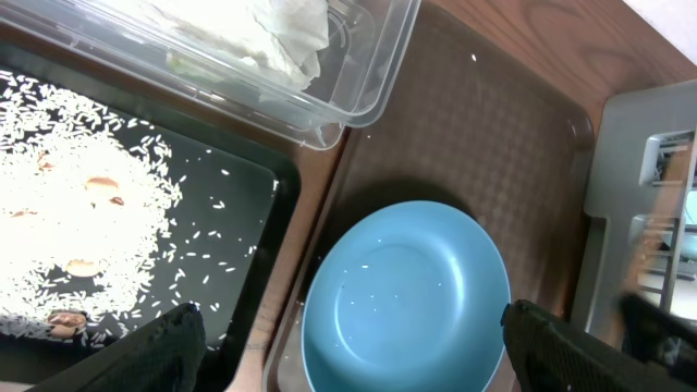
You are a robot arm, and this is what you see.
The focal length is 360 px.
Q: Would the gripper still be short of the blue dish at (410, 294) after advancing 500 millimeters in the direction it points? Write 1 for yes and 0 for no.
A: 0
Q: Looking down from my wrist, is the blue dish off to my left? Write 1 for yes and 0 for no.
A: 0
